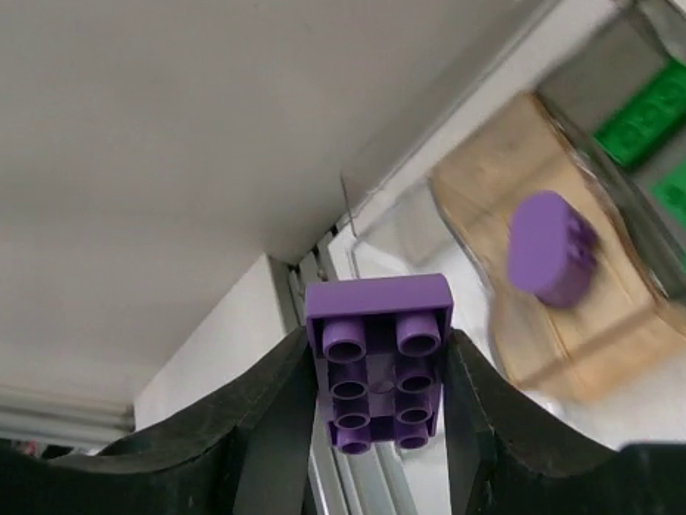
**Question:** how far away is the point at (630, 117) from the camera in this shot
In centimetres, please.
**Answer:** 32.9 cm

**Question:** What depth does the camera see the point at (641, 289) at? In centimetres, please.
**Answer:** 29.8 cm

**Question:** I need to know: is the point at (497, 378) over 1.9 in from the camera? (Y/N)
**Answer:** Y

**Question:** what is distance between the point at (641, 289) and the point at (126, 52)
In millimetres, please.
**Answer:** 389 mm

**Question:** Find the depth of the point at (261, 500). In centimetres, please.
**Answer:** 9.1 cm

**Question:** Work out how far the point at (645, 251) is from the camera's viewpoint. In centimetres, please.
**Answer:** 25.7 cm

